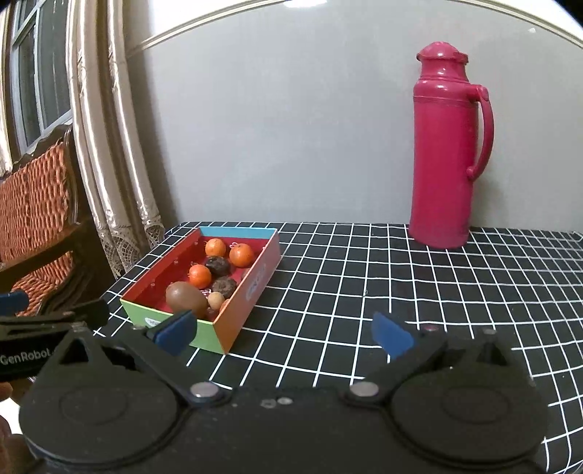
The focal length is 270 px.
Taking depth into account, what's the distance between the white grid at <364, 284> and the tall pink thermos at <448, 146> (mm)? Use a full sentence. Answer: The white grid at <364, 284> and the tall pink thermos at <448, 146> sit about 279 mm from each other.
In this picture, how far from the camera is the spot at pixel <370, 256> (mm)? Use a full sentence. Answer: The spot at pixel <370, 256> has a depth from the camera of 474 mm.
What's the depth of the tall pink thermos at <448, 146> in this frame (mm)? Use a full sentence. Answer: From the viewpoint of this photo, the tall pink thermos at <448, 146> is 375 mm away.
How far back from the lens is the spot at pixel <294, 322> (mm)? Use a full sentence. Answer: The camera sees the spot at pixel <294, 322> at a depth of 355 mm.
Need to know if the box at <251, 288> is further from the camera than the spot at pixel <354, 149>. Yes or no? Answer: No.
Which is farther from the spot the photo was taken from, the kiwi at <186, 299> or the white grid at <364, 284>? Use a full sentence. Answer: Checking the kiwi at <186, 299> against the white grid at <364, 284>, the farther from the camera turns out to be the white grid.
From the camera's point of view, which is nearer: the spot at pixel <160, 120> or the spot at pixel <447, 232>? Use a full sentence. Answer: Between the spot at pixel <160, 120> and the spot at pixel <447, 232>, the one closer to the camera is the spot at pixel <447, 232>.
